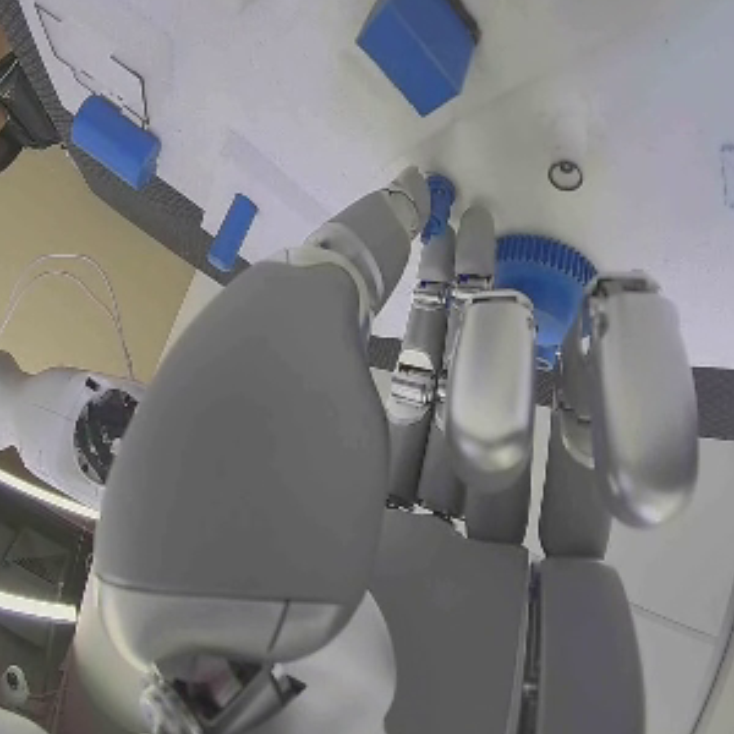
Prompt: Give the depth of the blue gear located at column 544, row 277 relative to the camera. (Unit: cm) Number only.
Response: 12

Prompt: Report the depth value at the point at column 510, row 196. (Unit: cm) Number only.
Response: 11

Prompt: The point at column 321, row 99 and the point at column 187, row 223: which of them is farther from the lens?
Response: point at column 187, row 223

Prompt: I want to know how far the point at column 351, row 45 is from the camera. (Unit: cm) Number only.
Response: 7

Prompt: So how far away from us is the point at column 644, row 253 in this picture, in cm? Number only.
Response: 9

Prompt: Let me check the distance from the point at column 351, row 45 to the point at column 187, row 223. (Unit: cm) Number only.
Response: 37

